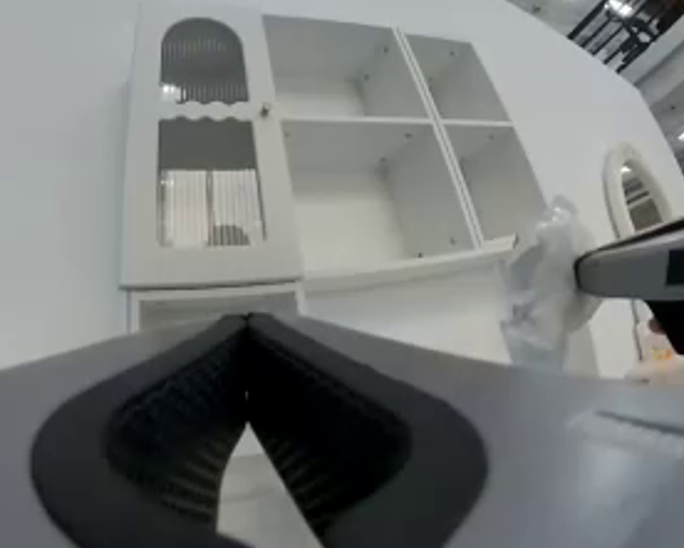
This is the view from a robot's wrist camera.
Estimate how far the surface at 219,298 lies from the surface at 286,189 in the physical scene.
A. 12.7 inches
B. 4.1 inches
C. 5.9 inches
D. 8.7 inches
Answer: D
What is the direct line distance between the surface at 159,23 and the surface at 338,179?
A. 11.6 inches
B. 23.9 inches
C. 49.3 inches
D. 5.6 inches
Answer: B
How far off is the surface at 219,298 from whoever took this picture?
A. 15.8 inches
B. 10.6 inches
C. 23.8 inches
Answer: C
